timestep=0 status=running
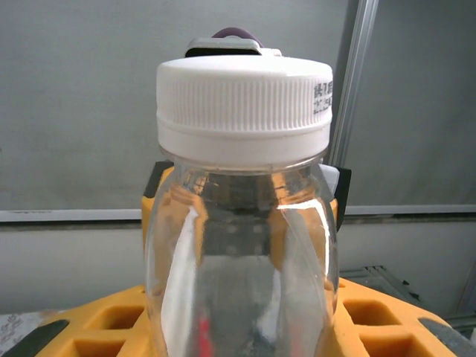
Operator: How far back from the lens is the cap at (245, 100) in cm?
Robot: ~5.3 centimeters
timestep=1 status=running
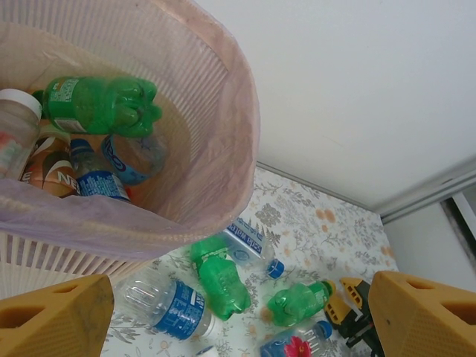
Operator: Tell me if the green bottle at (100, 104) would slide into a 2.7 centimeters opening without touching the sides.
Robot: no
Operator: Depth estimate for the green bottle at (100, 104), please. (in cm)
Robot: ~28.1 centimeters
